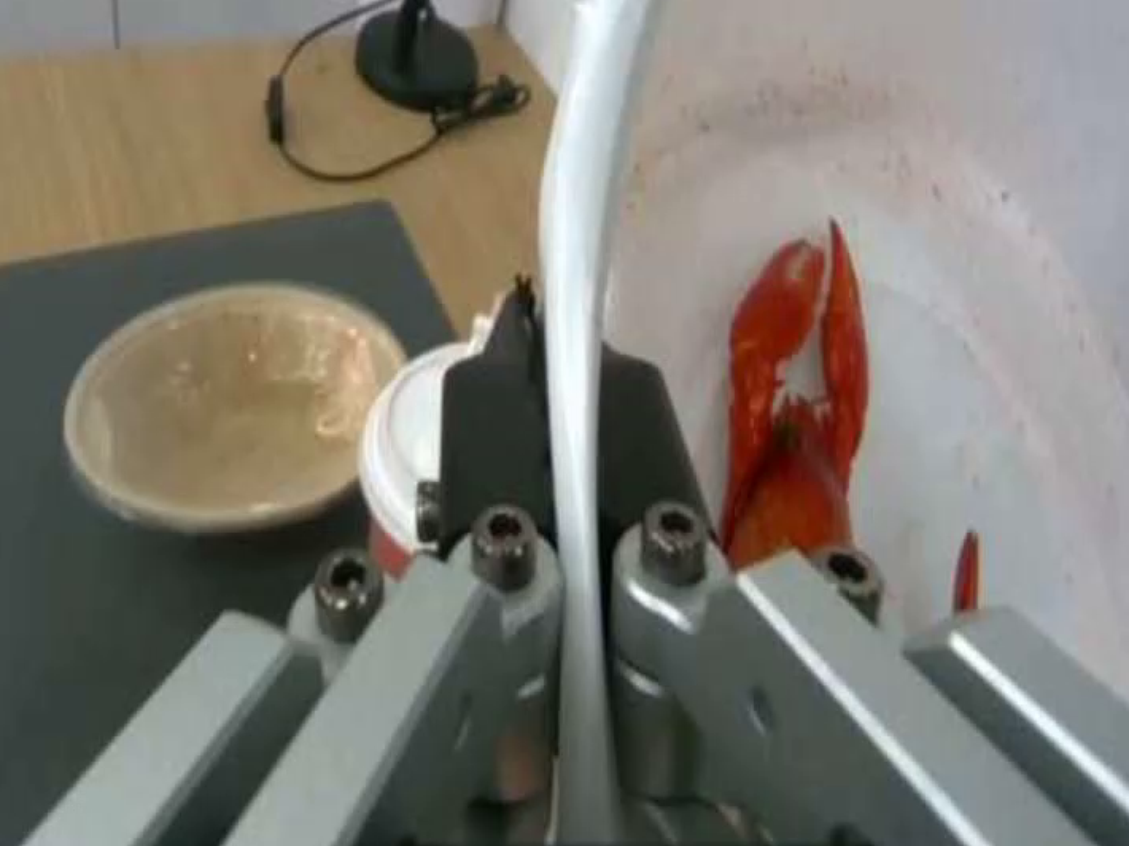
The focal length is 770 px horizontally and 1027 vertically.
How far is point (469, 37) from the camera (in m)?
1.016
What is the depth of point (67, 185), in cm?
67.6
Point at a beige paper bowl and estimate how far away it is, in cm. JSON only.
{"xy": [215, 415], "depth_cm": 53.1}
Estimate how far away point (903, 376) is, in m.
0.185
